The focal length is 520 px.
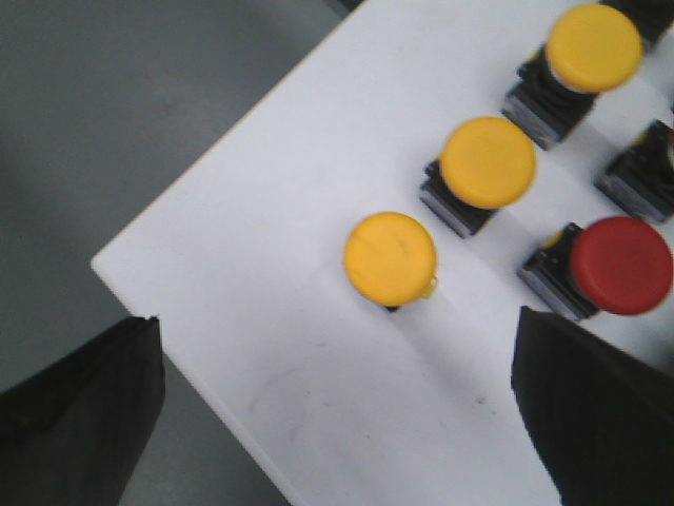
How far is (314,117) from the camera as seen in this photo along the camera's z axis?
299 mm

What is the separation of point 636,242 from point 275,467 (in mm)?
200

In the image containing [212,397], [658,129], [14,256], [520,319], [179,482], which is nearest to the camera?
[520,319]

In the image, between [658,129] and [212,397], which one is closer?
[658,129]

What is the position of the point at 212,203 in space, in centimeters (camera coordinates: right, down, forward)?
(-7.1, -1.4, 29.4)

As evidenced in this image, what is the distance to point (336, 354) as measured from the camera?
27.5cm

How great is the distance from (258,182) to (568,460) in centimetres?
23.2

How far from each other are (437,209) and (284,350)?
11.1 cm

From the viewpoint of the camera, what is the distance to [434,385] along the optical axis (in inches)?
10.60

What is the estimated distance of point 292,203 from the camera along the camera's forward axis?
29.1 cm

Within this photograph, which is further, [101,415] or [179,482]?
[179,482]

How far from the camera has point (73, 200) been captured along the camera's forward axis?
1.091 metres

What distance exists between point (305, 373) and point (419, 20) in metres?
0.211

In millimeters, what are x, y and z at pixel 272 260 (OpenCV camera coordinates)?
(-37, 17, 286)

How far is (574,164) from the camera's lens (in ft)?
0.935

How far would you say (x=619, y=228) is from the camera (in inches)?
8.05

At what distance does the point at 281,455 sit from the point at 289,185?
144 millimetres

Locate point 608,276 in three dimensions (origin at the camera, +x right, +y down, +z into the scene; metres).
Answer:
(0.104, 0.018, 0.201)

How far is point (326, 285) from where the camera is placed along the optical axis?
282 millimetres

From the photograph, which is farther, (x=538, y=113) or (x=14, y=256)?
(x=14, y=256)

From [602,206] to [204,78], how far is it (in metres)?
1.010

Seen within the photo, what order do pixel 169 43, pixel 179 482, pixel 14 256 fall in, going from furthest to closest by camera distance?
pixel 169 43 > pixel 14 256 > pixel 179 482

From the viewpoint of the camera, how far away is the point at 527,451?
260mm
